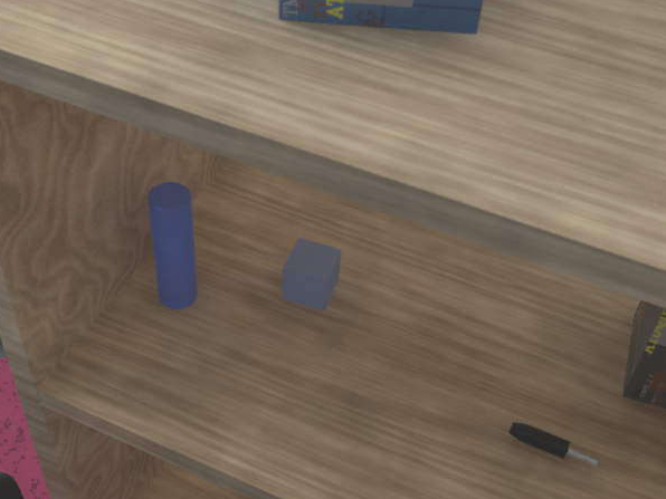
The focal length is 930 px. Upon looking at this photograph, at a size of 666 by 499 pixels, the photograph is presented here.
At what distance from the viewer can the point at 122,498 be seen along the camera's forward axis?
727mm

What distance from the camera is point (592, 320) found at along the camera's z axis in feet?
1.989

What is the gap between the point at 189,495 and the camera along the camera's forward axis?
771 mm

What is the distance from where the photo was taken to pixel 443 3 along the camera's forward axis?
37.6cm

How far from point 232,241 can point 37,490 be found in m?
0.313

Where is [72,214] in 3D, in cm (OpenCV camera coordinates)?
(-14.5, -1.9, 51.4)

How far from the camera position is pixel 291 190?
2.220ft

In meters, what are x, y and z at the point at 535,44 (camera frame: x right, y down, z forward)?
(0.083, -0.084, 0.384)

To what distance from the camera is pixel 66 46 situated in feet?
1.193

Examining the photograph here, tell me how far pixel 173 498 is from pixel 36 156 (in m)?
0.396

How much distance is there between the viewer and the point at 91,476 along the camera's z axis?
0.657 meters

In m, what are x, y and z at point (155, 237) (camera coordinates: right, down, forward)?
(-0.105, -0.007, 0.549)

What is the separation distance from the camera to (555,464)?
20.83 inches

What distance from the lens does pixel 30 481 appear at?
0.788 metres
